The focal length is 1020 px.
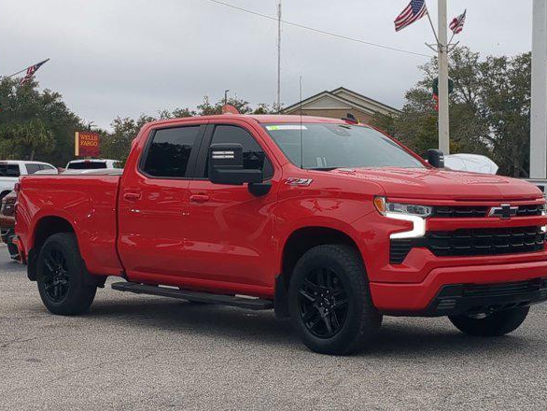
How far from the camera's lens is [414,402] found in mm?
6067

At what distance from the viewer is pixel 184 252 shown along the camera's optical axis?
351 inches

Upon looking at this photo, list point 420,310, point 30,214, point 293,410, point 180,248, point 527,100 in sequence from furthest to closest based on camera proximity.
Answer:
point 527,100
point 30,214
point 180,248
point 420,310
point 293,410

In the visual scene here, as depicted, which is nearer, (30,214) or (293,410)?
(293,410)

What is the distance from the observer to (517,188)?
7795mm

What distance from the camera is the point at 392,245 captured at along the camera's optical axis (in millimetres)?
7280

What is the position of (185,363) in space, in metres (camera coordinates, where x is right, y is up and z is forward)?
(-0.65, -1.16, 7.45)

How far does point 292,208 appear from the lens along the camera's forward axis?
7972 millimetres

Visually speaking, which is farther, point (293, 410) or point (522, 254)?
point (522, 254)

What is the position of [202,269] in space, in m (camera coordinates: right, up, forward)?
(-0.62, -0.55, 8.77)

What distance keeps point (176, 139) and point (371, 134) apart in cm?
180

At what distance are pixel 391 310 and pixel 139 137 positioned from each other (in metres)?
3.64

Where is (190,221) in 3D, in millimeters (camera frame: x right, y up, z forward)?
(-719, -142, 8836)

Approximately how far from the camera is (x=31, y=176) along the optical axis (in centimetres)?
1081

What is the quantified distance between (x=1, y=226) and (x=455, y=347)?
11126 millimetres

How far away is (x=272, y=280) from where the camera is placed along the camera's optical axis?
8.18m

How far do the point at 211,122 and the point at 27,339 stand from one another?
2489 mm

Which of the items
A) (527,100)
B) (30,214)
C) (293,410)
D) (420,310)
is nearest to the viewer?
(293,410)

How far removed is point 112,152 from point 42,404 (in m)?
67.5

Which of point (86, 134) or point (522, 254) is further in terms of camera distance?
point (86, 134)

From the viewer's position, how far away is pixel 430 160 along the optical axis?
375 inches

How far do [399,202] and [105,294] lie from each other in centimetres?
596

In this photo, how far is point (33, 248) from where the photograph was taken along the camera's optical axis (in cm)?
1070
